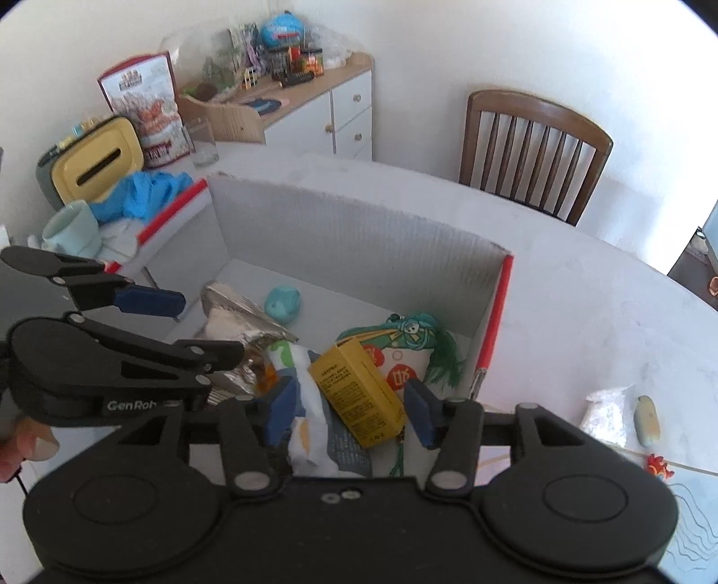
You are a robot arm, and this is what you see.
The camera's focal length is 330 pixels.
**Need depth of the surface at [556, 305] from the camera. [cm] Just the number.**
31.1

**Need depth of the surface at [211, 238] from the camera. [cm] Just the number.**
32.2

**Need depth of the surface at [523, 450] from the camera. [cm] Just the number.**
6.5

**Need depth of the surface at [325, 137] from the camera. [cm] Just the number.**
78.6

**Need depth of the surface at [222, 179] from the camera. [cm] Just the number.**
27.8

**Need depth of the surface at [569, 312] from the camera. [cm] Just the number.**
30.4

